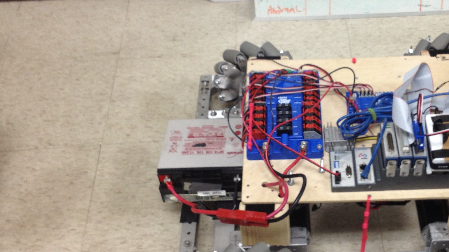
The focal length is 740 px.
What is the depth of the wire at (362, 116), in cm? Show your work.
Edge pixels: (337, 125), (392, 97)
True size ≈ 11.5 cm
Apparent size = √((392 − 337)² + (125 − 97)²) = 62 px
Distance = focal length × true size / apparent size = 740 × 11.5 / 62 = 137.3 cm
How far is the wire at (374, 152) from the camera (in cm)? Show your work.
Edge pixels: (387, 119), (363, 178)
True size ≈ 11.1 cm
Apparent size = √((387 − 363)² + (178 − 119)²) = 64 px
Distance = focal length × true size / apparent size = 740 × 11.1 / 64 = 128.3 cm
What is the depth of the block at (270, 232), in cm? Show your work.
Edge pixels: (240, 226), (290, 226)
True size ≈ 8.9 cm
Apparent size = 290 − 240 = 50 px
Distance = focal length × true size / apparent size = 740 × 8.9 / 50 = 131.7 cm
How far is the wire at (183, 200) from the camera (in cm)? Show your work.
Edge pixels: (161, 177), (215, 215)
True size ≈ 12.3 cm
Apparent size = √((215 − 161)² + (215 − 177)²) = 66 px
Distance = focal length × true size / apparent size = 740 × 12.3 / 66 = 137.9 cm
